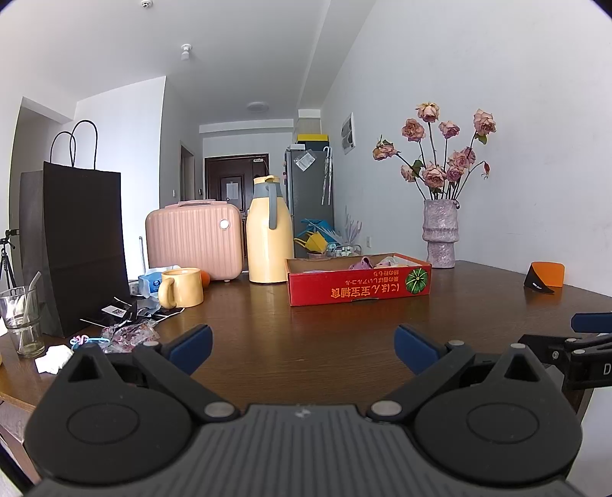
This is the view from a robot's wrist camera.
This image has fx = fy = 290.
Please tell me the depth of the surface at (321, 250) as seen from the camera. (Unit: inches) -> 119.9 inches.
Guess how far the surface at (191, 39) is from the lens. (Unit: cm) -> 198.6 centimetres.
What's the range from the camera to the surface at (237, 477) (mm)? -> 37 millimetres.
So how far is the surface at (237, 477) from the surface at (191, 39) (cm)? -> 305.0 centimetres.
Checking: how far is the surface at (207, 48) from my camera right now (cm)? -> 219.0 centimetres.
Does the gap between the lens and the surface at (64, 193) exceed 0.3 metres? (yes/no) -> Yes.
